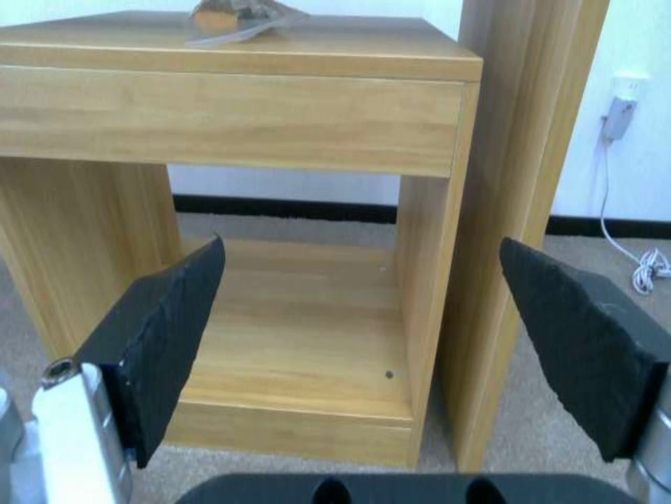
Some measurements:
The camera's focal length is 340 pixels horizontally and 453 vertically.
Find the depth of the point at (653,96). 91.6cm
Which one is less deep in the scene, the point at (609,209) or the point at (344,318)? the point at (344,318)
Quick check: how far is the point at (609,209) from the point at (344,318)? 93.4cm
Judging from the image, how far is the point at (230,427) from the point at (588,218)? 114.1cm
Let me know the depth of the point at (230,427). 56.5cm
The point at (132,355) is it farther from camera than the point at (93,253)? no
